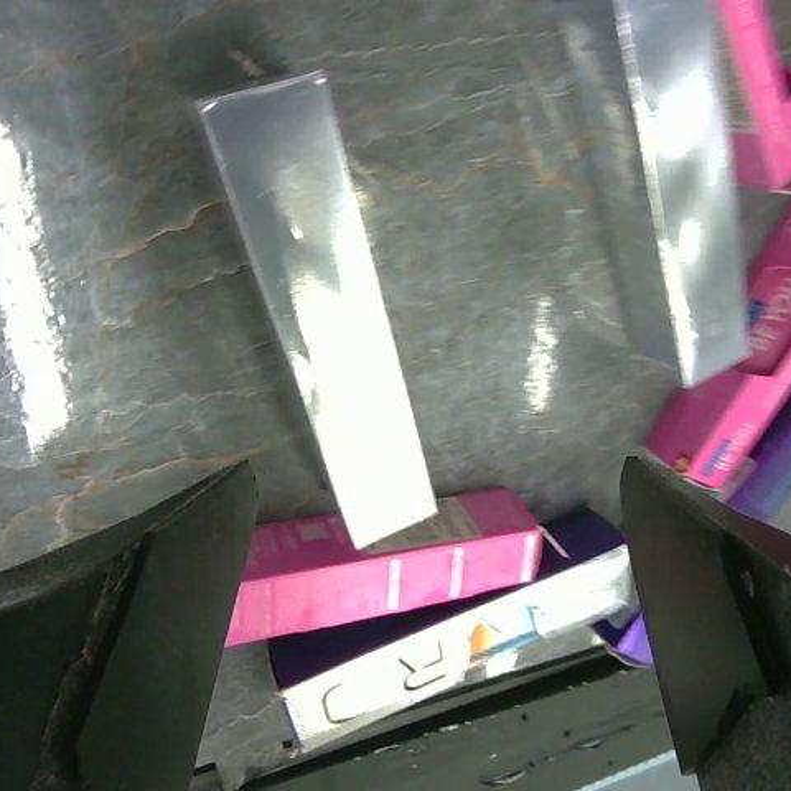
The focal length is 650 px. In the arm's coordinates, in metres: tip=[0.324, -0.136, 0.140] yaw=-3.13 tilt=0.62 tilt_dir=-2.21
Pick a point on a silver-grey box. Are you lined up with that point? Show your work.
Silver-grey box: at (641, 53)
Spot straight below the gripper: (341, 364)
Offset right in the image ~ 0.111 m
Offset up in the image ~ 0.098 m
Image right, in the arm's axes = (cos(yaw), sin(yaw)) = (cos(-3.13), sin(-3.13)) = (-1.000, -0.012)
Image up, in the arm's axes = (-sin(yaw), cos(yaw)) = (0.012, -1.000)
Move = offset right * image right + offset up * image up = 0.111 * (-1.000, -0.012) + 0.098 * (0.012, -1.000) = (-0.110, -0.099) m
Target = tip + move = (0.324, -0.136) + (-0.110, -0.099) = (0.214, -0.235) m
Length of the move = sqrt((-0.110)**2 + (-0.099)**2) = 0.148 m
Lined up (within 0.02 m)? 0.148 >= 0.02, so no
